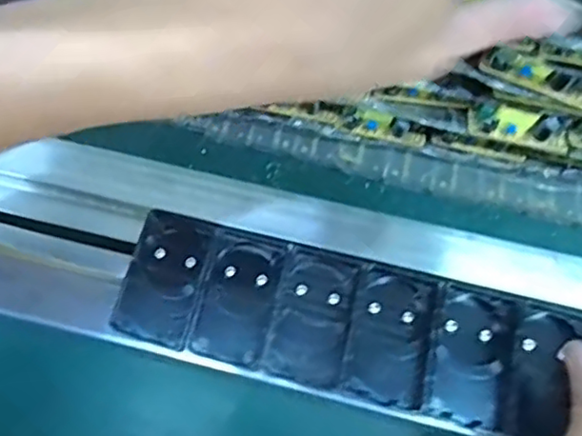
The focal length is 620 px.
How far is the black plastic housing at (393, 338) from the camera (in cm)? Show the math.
Edge pixels: (399, 272), (377, 405)
True size ≈ 7.5 cm
Size in the image = √((399 − 377)² + (405 − 272)²) = 135 px
Depth = focal length × true size ÷ size in the image = 620 × 7.5 ÷ 135 = 34.4 cm
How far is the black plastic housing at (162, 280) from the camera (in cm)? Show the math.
Edge pixels: (182, 215), (145, 342)
True size ≈ 7.6 cm
Size in the image = √((182 − 145)² + (342 − 215)²) = 132 px
Depth = focal length × true size ÷ size in the image = 620 × 7.6 ÷ 132 = 35.7 cm
